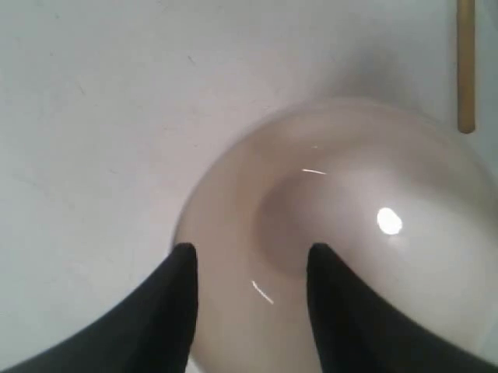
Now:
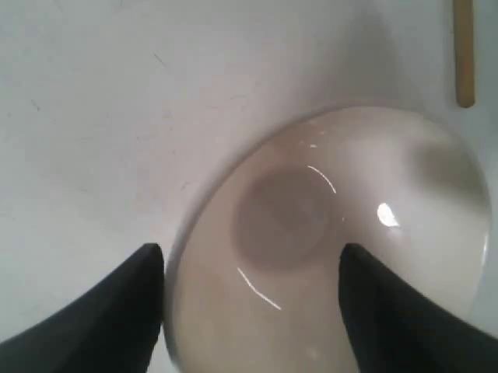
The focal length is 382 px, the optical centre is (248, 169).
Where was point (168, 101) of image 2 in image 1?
[197, 104]
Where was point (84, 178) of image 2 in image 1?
[116, 164]
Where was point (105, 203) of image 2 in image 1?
[131, 190]
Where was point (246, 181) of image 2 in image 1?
[259, 183]
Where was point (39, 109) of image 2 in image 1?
[87, 99]
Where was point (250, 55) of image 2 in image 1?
[272, 72]
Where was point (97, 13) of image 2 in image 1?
[146, 24]
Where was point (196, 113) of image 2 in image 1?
[220, 117]
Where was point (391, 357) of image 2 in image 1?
on the gripper
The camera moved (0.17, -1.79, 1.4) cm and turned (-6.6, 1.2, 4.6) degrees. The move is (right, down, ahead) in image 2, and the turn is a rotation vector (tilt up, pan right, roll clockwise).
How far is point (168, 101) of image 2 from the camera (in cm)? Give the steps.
Match in image 1: (197, 104)
Lens distortion: small
Without the rotation = (197, 104) rotated by (6.6, -1.2, -4.6) degrees = (180, 62)
Parallax in y = 62 - 101 = -39 px
Pixels from centre = 62 - 169 = -107 px
Depth = (focal length · move down - pixels from centre · move ahead) / parallax = (382 · (-1.79) - (-107) · 1.4) / (-39) = (-683.78 - (-149.8)) / (-39) = -533.98 / (-39) = 13.7 cm
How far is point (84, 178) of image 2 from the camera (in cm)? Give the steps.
Match in image 1: (116, 164)
Lens distortion: small
Without the rotation = (116, 164) rotated by (6.6, -1.2, -4.6) degrees = (104, 131)
Parallax in y = 131 - 178 = -47 px
Pixels from centre = 131 - 169 = -38 px
Depth = (focal length · move down - pixels from centre · move ahead) / parallax = (382 · (-1.79) - (-38) · 1.4) / (-47) = (-683.78 - (-53.2)) / (-47) = -630.58 / (-47) = 13.4 cm
